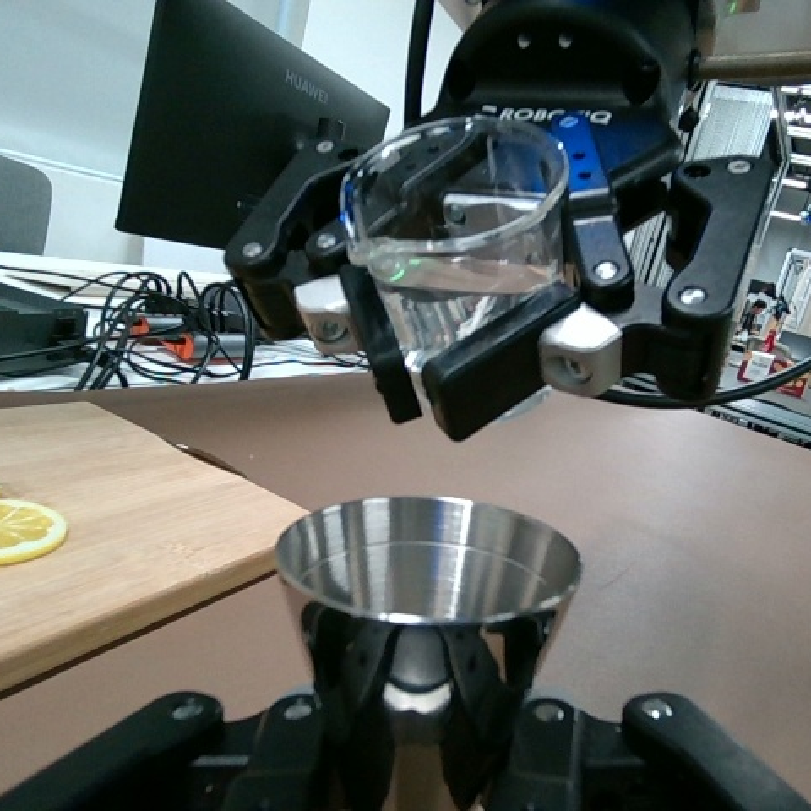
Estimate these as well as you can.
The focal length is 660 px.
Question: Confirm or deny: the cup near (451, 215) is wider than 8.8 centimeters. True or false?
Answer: false

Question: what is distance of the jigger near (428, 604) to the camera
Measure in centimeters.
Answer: 11.6 centimeters from the camera.

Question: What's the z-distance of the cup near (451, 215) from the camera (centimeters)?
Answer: The cup near (451, 215) sits about 17.7 centimeters away.

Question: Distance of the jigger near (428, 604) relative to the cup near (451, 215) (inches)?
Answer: I get 4.2 inches.

